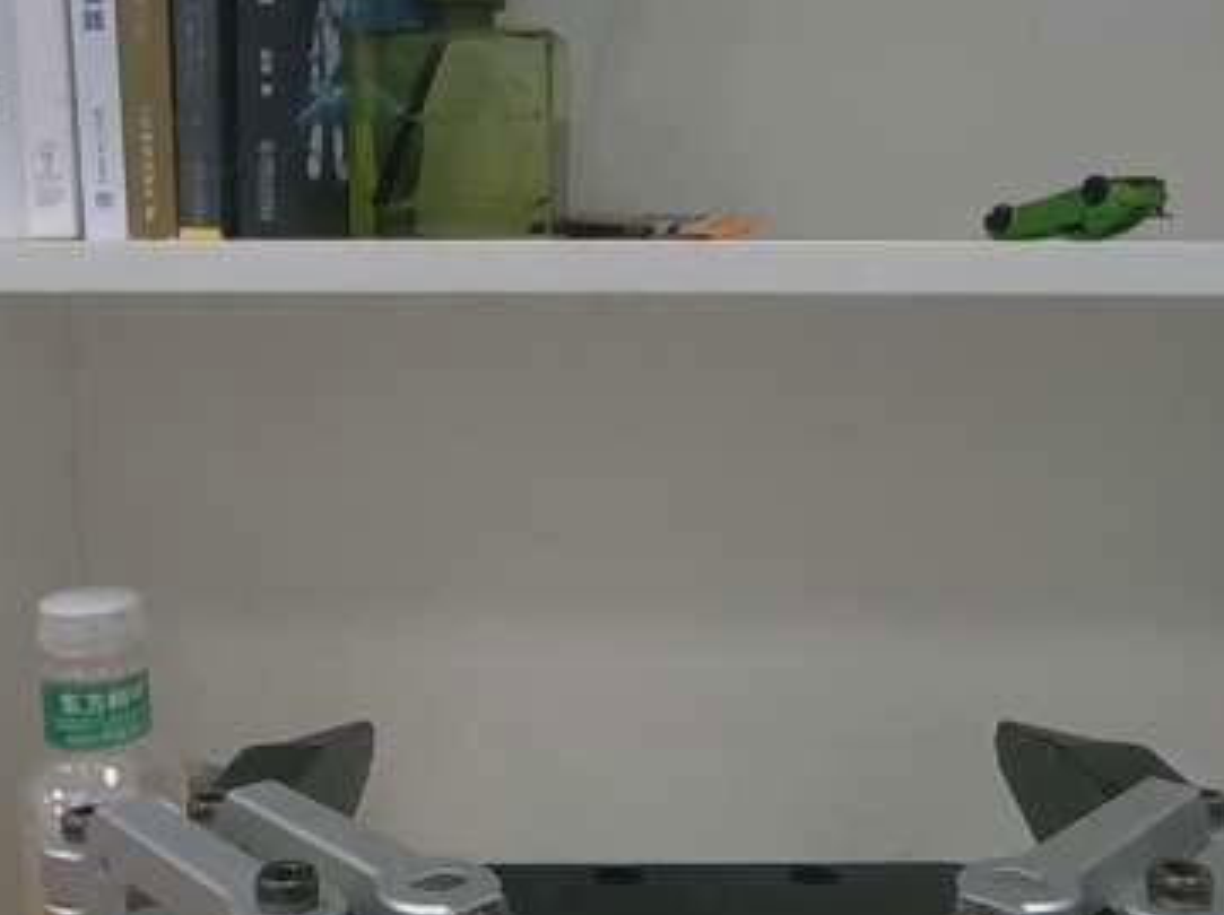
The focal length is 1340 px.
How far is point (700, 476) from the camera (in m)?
0.722
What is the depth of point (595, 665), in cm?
74.1
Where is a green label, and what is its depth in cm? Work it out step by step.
Position in the image: (83, 713)
Edge pixels: (46, 719), (147, 708)
Apparent size = √((147 - 46)² + (719 - 708)²) = 102 px
Physical size ≈ 3.8 cm
Depth = focal length × physical size / apparent size = 1340 × 3.8 / 102 = 49.9 cm
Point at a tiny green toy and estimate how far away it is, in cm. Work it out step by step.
Position in the image: (1107, 205)
Edge pixels: (995, 208), (1164, 208)
Apparent size = 1164 - 995 = 169 px
Physical size ≈ 7.5 cm
Depth = focal length × physical size / apparent size = 1340 × 7.5 / 169 = 59.5 cm
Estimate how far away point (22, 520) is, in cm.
67.6
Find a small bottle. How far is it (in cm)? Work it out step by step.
Position in the image: (459, 103)
Edge pixels: (350, 99), (564, 99)
Apparent size = 564 - 350 = 214 px
Physical size ≈ 9.3 cm
Depth = focal length × physical size / apparent size = 1340 × 9.3 / 214 = 58.2 cm
